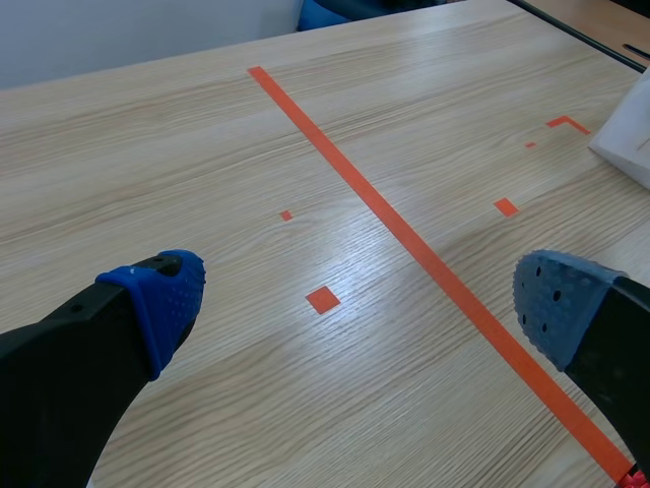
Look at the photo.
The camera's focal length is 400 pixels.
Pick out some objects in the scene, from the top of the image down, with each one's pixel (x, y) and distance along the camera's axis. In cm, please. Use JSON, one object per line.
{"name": "white paper bag", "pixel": [624, 140], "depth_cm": 41.2}
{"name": "red object", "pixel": [505, 205], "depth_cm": 37.1}
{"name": "red object", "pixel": [323, 300], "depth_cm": 29.7}
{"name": "red object", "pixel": [606, 454], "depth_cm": 25.6}

